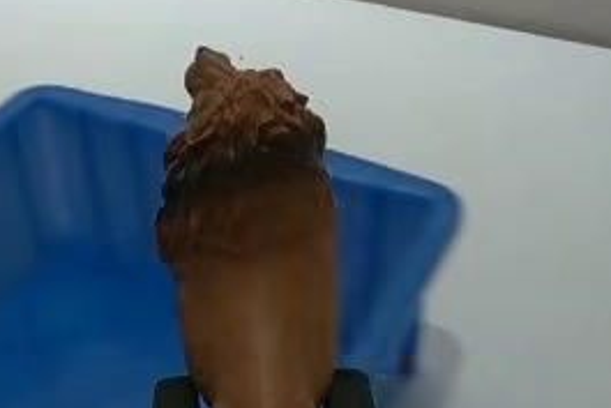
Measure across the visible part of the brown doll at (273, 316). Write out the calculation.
Actual span ≈ 2.8 cm
Opposite edges: (180, 316), (340, 316)
Span in pixels = 340 - 180 = 160 px
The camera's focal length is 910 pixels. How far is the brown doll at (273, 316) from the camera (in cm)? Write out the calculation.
Distance = focal length * actual span / span in pixels = 910 * 2.8 / 160 = 15.9 cm
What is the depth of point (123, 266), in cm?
37.4
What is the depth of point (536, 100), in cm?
46.2
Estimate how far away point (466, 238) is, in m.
0.385
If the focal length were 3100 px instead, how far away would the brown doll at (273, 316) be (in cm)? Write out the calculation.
Distance = focal length * actual span / span in pixels = 3100 * 2.8 / 160 = 54.2 cm
